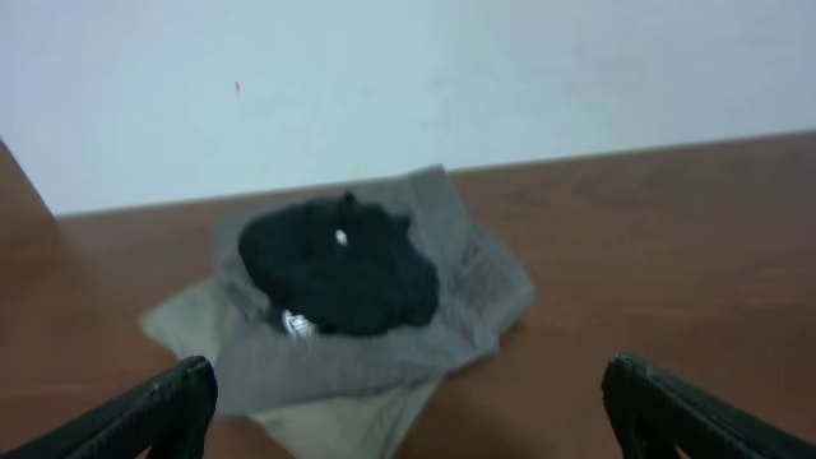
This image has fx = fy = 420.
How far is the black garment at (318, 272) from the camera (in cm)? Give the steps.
Physical size ≈ 13.4 cm
Edge pixels: (255, 284), (418, 253)
Size in the image = √((418 - 255)² + (284 - 253)²) = 166 px
Distance from the camera = focal length · physical size / size in the image = 420 · 13.4 / 166 = 33.9 cm
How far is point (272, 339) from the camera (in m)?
0.299
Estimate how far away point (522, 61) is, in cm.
58.1
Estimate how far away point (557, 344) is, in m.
0.365
